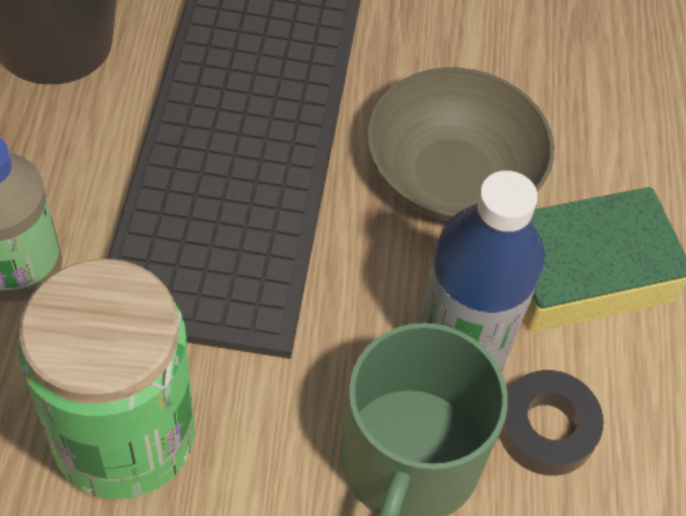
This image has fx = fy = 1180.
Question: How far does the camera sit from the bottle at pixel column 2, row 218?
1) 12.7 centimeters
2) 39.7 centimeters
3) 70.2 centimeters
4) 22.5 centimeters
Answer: 3

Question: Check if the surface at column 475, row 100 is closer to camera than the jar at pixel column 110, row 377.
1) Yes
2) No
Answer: 2

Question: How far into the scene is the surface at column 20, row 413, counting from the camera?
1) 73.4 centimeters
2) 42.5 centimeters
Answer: 1

